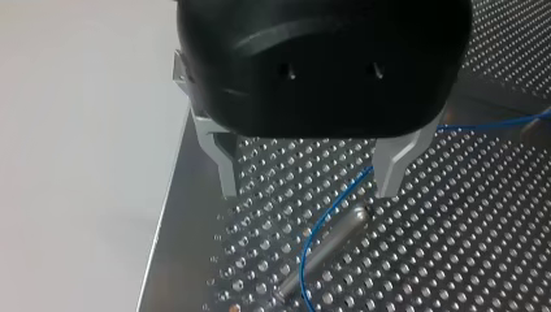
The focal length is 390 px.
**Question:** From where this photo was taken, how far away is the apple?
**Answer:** can't see any apple

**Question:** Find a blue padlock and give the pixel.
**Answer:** not in view

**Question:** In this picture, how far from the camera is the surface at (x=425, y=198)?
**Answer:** 44.3 centimetres

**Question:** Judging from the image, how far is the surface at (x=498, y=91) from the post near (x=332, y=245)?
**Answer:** 51.3 centimetres

